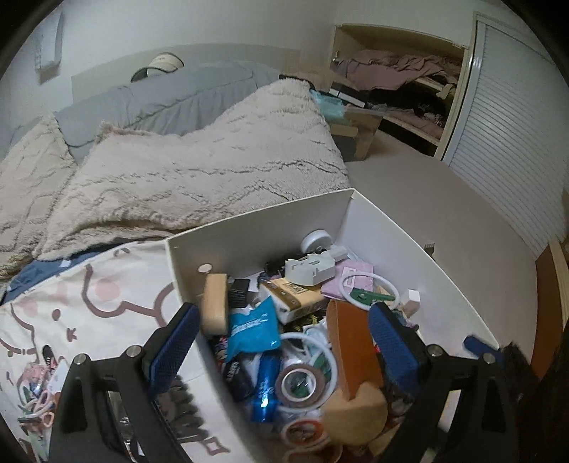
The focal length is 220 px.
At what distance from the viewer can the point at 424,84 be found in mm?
614

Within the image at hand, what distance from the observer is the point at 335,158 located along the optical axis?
0.347m

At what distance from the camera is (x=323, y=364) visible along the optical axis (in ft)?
0.579

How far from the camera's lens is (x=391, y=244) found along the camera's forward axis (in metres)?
0.268

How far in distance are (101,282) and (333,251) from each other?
13.89 inches

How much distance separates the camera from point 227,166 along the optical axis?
33.7 cm

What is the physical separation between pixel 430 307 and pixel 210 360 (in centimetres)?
26.6

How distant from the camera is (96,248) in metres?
0.276

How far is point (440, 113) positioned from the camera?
28.66 inches

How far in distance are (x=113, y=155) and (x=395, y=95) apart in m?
1.246

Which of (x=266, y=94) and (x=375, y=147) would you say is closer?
(x=266, y=94)

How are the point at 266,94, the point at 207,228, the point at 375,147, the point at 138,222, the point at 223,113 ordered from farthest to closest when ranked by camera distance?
the point at 375,147, the point at 223,113, the point at 266,94, the point at 138,222, the point at 207,228

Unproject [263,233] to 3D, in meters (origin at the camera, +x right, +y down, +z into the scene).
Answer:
(-0.024, -0.014, 0.270)

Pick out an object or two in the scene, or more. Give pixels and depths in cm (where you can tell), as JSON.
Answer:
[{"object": "fluffy cream blanket", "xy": [199, 171], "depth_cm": 33.6}, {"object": "white plastic holder", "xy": [309, 267], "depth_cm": 24.8}, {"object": "blue packet", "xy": [253, 326], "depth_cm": 20.4}, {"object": "cartoon-print sheet", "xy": [107, 303], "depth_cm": 23.4}, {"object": "white ring", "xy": [366, 289]}, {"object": "open closet", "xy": [398, 78], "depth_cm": 69.2}]

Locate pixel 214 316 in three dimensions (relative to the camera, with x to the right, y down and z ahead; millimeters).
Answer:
(-68, 73, 204)

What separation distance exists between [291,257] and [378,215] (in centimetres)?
13.7

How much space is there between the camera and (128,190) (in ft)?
0.999

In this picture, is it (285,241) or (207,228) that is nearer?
(207,228)
